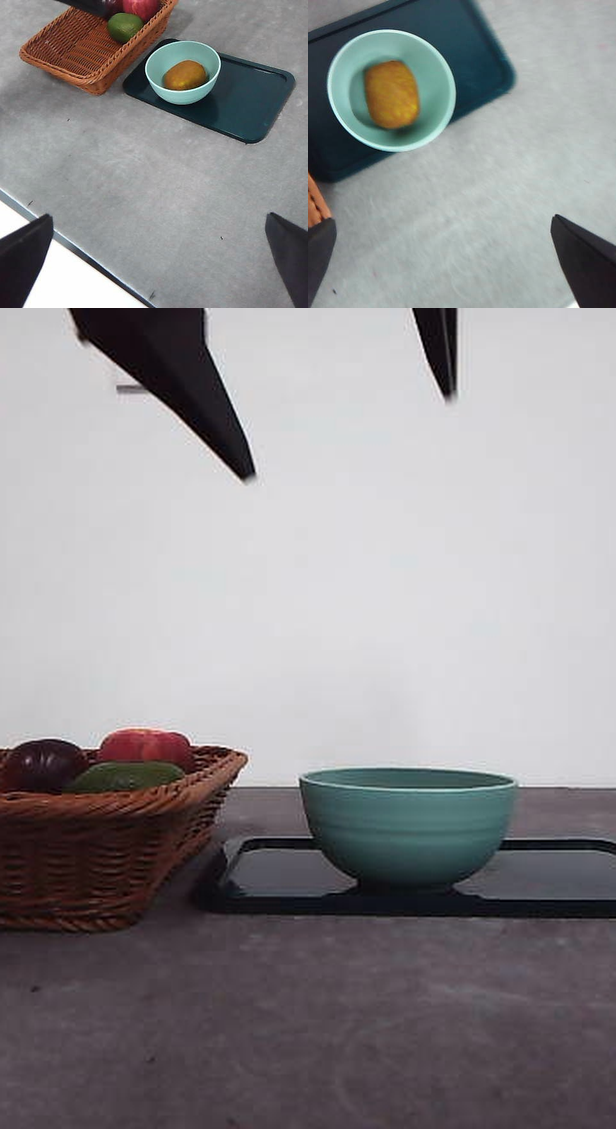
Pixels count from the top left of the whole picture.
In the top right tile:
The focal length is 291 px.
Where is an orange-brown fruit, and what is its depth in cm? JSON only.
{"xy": [392, 94], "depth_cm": 29.9}
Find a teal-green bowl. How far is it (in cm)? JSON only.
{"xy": [442, 86], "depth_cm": 31.2}
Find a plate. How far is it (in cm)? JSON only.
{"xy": [485, 57], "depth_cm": 37.3}
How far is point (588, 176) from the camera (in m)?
0.378
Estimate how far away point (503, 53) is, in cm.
37.4
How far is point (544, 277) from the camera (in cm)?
34.8
